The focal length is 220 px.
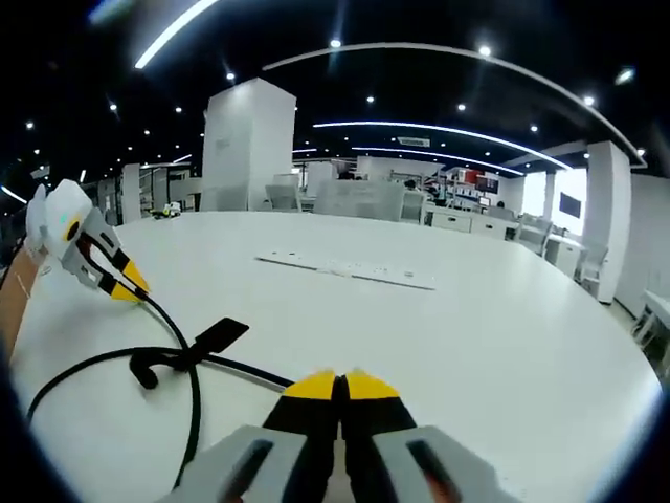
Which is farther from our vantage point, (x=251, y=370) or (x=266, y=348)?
(x=266, y=348)

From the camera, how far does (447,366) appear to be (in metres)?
0.146

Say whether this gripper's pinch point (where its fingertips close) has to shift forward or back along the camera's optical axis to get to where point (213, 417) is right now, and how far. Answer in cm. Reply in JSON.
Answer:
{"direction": "back", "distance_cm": 3.3}

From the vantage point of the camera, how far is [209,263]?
33.6 centimetres

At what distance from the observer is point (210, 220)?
0.819 m

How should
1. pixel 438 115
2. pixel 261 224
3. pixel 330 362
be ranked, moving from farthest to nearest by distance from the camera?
pixel 438 115 > pixel 261 224 > pixel 330 362

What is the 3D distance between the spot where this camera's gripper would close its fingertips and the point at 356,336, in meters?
0.057

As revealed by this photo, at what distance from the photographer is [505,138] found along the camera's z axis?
3330 mm

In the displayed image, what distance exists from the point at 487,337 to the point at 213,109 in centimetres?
379.6

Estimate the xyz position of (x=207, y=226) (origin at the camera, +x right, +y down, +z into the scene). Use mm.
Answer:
(-466, -146, 685)

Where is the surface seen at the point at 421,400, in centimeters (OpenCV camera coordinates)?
(5.5, 8.7, 11.8)

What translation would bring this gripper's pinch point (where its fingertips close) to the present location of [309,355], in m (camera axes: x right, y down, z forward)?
(-0.033, 0.013, 0.032)

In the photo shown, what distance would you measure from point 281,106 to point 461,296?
3.527 m

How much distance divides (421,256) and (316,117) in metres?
5.259

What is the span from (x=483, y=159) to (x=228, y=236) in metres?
6.580

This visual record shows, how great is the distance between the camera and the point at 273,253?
15.14 inches

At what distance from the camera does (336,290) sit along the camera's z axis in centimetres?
26.8

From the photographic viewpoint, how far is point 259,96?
2.130m

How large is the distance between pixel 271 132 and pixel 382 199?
258.6cm

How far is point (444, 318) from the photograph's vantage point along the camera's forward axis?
0.696ft

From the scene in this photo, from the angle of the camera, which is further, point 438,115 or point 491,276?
point 438,115

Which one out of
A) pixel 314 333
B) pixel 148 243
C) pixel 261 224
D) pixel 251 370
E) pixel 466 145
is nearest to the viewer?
pixel 251 370

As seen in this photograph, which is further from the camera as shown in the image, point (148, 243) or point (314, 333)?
point (148, 243)

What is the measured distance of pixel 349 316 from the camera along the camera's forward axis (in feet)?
0.703

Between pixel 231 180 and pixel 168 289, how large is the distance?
9.344ft

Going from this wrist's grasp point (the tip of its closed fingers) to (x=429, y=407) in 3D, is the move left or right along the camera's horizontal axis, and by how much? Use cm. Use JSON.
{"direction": "right", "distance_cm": 4.8}

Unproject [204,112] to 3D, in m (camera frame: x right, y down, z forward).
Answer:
(-2.207, -2.573, 2.478)
